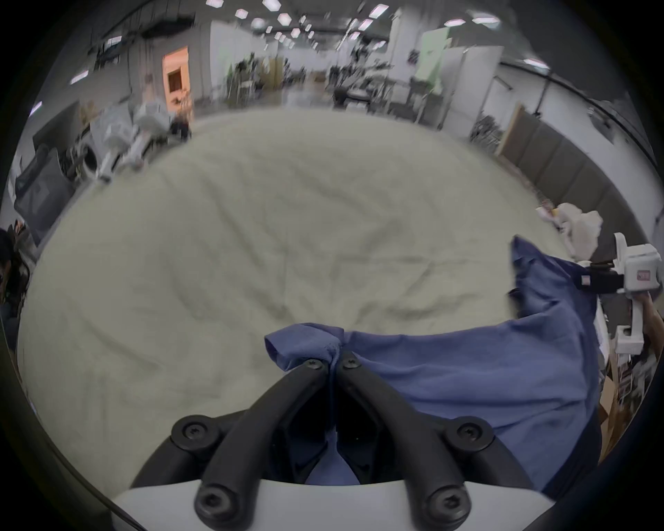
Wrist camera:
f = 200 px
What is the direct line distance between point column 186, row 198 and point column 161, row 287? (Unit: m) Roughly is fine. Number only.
0.15
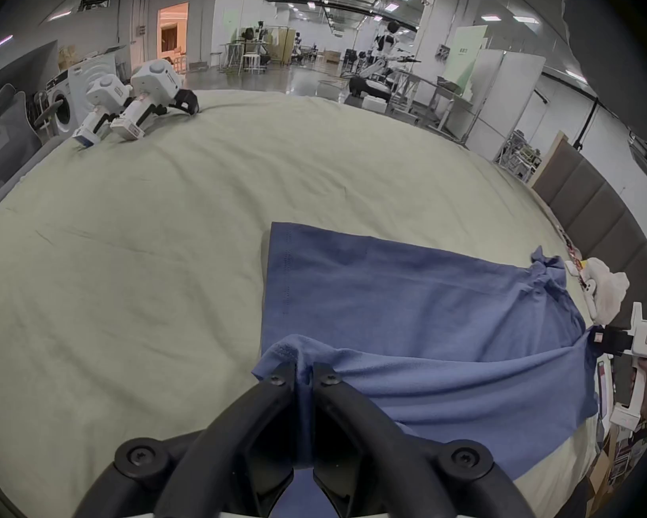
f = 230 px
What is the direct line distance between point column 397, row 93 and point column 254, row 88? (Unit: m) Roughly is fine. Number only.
2.51
